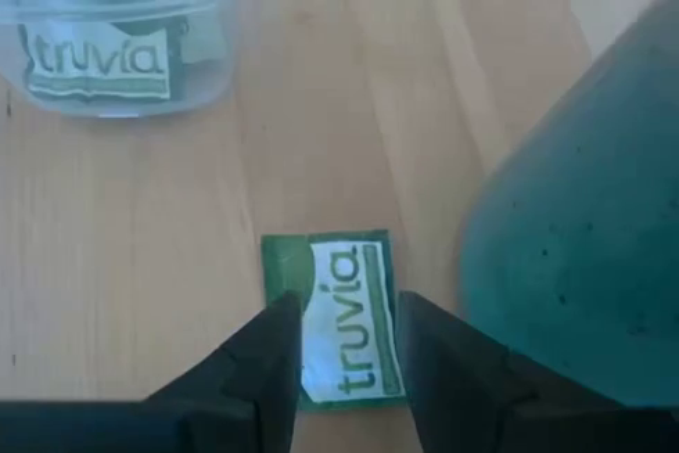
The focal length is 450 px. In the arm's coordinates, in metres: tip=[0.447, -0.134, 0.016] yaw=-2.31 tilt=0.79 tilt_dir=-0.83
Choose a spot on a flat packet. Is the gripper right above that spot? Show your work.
Flat packet: pixel (334, 319)
Going straight down, the gripper lands at: (333, 342)
Offset right in the image: about 0.000 m
Offset up in the image: about 0.006 m
Image right, in the arm's axes = (cos(yaw), sin(yaw)) = (cos(-2.31), sin(-2.31)) = (-0.674, -0.739)
Image up, in the arm's axes = (-sin(yaw), cos(yaw)) = (0.739, -0.674)
Move = offset right * image right + offset up * image up = 0.000 * (-0.674, -0.739) + 0.006 * (0.739, -0.674) = (0.004, -0.004) m
New position = tip + move = (0.447, -0.134) + (0.004, -0.004) = (0.451, -0.138) m
Length of the move = sqrt(0.004^2 + (-0.004)^2) = 0.006 m
Lined up (within 0.02 m)? 0.006 < 0.02, so yes
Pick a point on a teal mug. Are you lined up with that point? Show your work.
Teal mug: pixel (595, 250)
Going straight down, the gripper lands at: (333, 342)
Offset right in the image: about 0.035 m
Offset up in the image: about 0.003 m
Image right, in the arm's axes = (cos(yaw), sin(yaw)) = (cos(-2.31), sin(-2.31)) = (-0.674, -0.739)
Image up, in the arm's axes = (-sin(yaw), cos(yaw)) = (0.739, -0.674)
Move = offset right * image right + offset up * image up = 0.035 * (-0.674, -0.739) + 0.003 * (0.739, -0.674) = (-0.021, -0.028) m
New position = tip + move = (0.447, -0.134) + (-0.021, -0.028) = (0.426, -0.162) m
Length of the move = sqrt((-0.021)^2 + (-0.028)^2) = 0.035 m
Lined up (within 0.02 m)? 0.035 >= 0.02, so no
